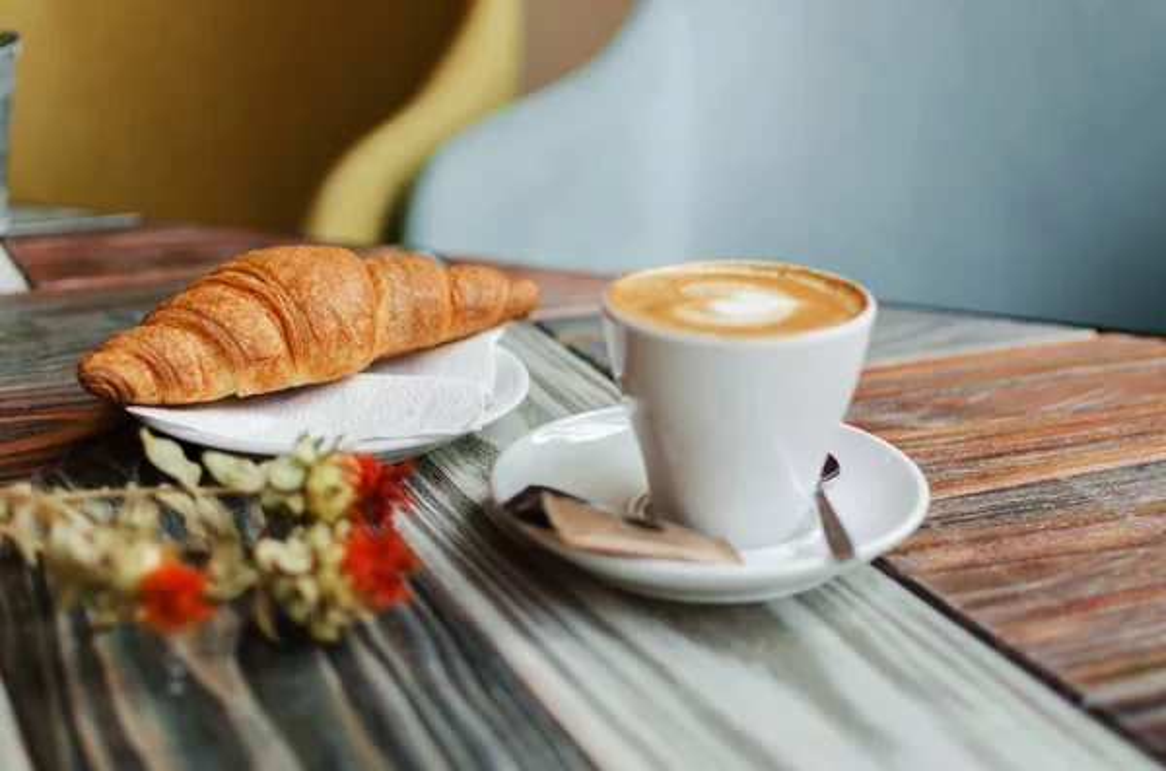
Q1. Distance, the metal spoon at 830,517 to the croissant at 296,325? Round it. Reply in plain English.
A1. The croissant at 296,325 lies at a distance from the metal spoon at 830,517 of about 23 cm.

Q2. Camera-to-white coffee cup range? Round it. Reply in plain English.
A2. The camera sees the white coffee cup at a depth of 57 cm.

Q3. Is the metal spoon at less than 100 cm from the camera? (yes/no)
A3. yes

Q4. how far between the white paper napkin at 362,402 and the white coffee cup at 737,418
Round it. Reply in plain English.
A4. The distance separating the white paper napkin at 362,402 and the white coffee cup at 737,418 is roughly 18 cm.

Q5. Out of the spot at 650,643 and the white paper napkin, which is closer in? Reply in plain English.
A5. Of the two, the spot at 650,643 and the white paper napkin, the one nearest the camera is the spot at 650,643.

Q6. What's the depth of the croissant at 296,325 in this frame? Round it. Reply in plain English.
A6. The camera depth at the croissant at 296,325 is 71 cm.

Q7. the depth at the spot at 500,556? Round it. Reply in plain English.
A7. The spot at 500,556 sits 60 cm from the camera.

